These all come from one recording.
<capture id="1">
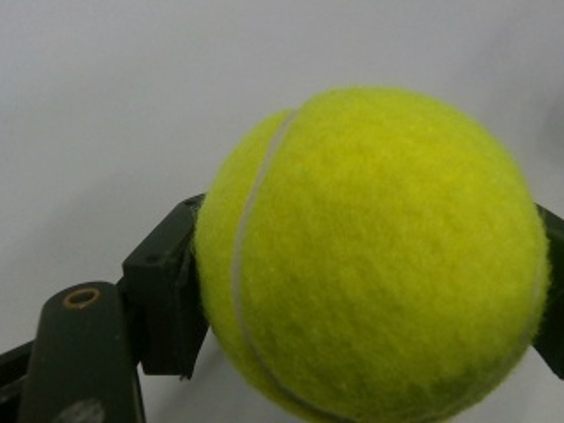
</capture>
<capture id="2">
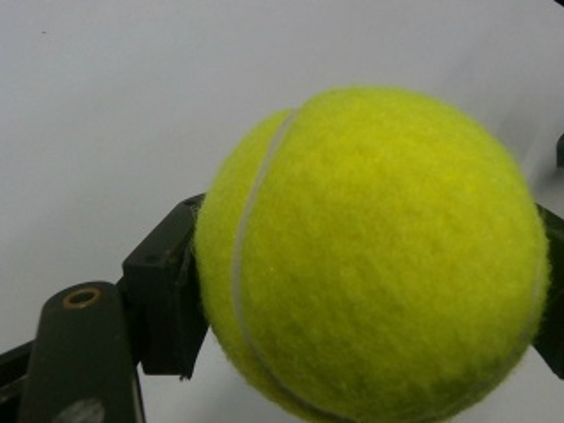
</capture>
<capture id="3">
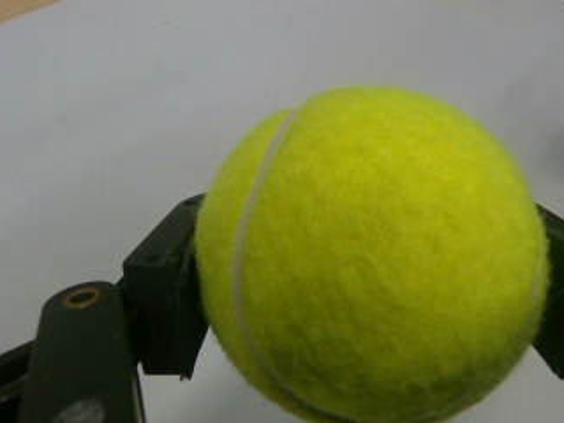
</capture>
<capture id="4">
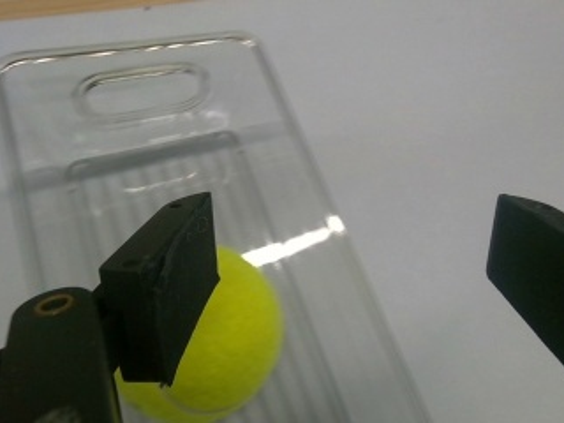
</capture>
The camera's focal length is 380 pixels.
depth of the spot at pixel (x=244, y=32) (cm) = 27.1
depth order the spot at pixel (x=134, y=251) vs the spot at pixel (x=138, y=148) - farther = spot at pixel (x=138, y=148)
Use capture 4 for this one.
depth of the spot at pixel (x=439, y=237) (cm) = 24.0
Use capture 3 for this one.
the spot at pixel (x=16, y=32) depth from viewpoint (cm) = 25.5
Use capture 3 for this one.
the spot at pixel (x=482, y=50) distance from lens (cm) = 32.7
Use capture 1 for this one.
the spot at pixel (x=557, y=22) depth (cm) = 25.0
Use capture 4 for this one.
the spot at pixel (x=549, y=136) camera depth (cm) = 29.2
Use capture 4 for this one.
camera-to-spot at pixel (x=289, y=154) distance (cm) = 24.4
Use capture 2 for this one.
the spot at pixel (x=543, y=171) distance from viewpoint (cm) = 26.7
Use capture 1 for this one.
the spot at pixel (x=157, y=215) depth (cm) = 15.4
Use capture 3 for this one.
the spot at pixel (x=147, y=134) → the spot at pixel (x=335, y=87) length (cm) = 13.6
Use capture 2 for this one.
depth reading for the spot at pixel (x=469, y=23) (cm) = 31.8
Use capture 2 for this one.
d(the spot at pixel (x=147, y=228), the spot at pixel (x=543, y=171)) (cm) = 27.4
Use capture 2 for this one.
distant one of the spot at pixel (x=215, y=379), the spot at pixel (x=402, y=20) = spot at pixel (x=402, y=20)
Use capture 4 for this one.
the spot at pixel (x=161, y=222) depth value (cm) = 8.5
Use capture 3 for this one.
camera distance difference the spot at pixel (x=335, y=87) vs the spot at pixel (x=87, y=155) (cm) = 5.2
